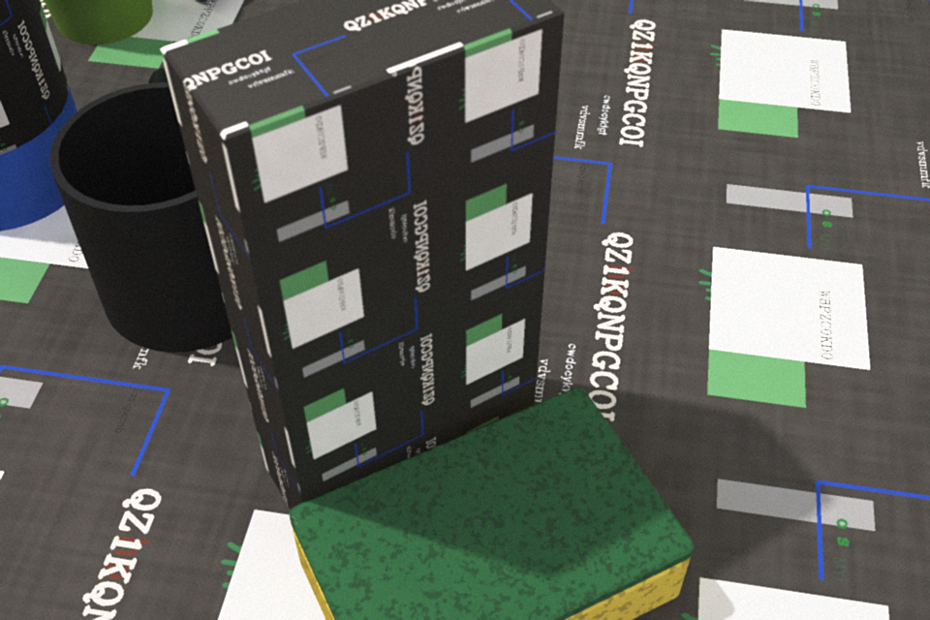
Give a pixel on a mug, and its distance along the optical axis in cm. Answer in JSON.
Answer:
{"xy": [140, 243], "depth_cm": 39.5}

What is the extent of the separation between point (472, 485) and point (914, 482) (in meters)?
0.163

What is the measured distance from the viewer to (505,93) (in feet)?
0.932

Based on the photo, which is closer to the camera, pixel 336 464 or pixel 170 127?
pixel 336 464

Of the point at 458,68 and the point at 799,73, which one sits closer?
the point at 458,68

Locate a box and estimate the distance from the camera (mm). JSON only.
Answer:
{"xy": [375, 218], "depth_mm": 290}

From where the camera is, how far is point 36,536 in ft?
1.280

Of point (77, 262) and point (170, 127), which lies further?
point (77, 262)

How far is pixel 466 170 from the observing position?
296 millimetres

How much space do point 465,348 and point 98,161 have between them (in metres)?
0.177

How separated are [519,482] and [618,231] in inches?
6.19

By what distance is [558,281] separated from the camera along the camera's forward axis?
0.466 m

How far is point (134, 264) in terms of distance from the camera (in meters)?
0.404

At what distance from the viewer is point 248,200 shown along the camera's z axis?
0.859 feet

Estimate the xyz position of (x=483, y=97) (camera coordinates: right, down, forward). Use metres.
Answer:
(0.005, -0.053, 0.281)

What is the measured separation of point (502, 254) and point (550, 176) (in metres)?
0.028

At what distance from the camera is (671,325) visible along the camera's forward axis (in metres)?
0.450

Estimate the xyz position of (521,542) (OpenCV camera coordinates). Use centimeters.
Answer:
(1.8, 7.2, 35.1)

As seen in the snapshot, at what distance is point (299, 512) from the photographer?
0.358 meters
